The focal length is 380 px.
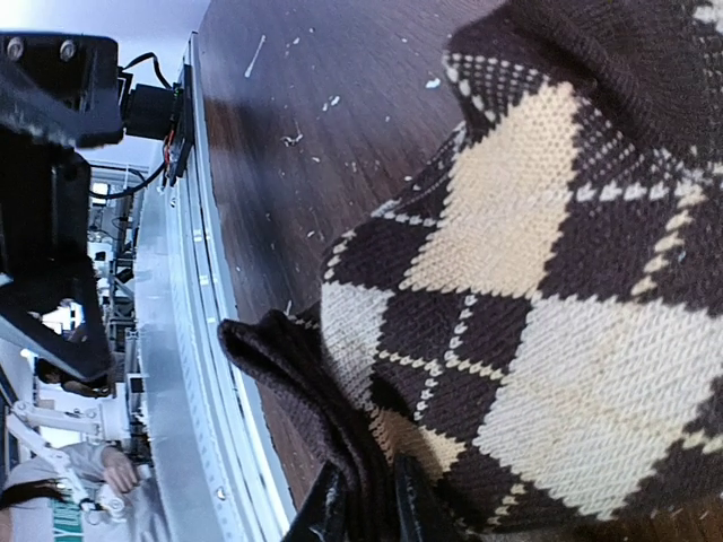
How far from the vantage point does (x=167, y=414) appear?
381 mm

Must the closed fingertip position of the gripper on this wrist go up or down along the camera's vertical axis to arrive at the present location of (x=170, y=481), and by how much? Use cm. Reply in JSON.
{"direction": "down", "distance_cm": 23.0}

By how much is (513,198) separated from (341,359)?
58 mm

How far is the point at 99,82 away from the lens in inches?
4.00

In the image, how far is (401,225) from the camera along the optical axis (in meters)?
0.085

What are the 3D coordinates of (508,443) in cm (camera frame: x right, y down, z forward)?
(2.6, 3.2, 6.2)

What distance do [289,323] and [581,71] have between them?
0.097 meters

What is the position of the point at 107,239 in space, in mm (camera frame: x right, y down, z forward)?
(-889, -96, 1108)

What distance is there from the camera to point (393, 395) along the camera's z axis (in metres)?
0.087

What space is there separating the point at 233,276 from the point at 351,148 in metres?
0.118

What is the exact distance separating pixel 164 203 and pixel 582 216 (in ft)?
1.551

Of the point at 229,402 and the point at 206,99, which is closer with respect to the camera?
the point at 229,402

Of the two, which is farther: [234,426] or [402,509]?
[234,426]

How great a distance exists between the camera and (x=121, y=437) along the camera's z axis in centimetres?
74.6

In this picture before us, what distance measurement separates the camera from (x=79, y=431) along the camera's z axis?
2.372ft

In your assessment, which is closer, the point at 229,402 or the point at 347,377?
the point at 347,377

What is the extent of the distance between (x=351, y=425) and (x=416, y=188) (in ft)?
0.191

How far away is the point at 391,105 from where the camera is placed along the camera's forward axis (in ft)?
0.362

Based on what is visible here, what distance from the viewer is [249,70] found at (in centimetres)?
22.2

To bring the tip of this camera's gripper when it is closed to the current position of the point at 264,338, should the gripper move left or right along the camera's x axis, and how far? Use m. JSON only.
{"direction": "left", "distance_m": 0.030}

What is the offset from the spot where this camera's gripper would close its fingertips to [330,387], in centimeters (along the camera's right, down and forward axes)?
(-1.1, -2.4, 0.4)

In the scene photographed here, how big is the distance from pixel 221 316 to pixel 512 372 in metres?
0.192

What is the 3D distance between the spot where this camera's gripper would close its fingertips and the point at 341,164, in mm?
98

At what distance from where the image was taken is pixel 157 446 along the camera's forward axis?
48.0 centimetres

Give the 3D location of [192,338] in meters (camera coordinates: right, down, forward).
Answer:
(-0.132, 0.053, 0.266)

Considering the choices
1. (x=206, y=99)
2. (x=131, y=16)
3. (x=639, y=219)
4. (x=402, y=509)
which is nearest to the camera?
(x=639, y=219)

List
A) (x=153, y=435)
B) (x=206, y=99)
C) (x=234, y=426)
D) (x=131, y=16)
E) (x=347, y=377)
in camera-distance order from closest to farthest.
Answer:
(x=347, y=377)
(x=234, y=426)
(x=206, y=99)
(x=131, y=16)
(x=153, y=435)
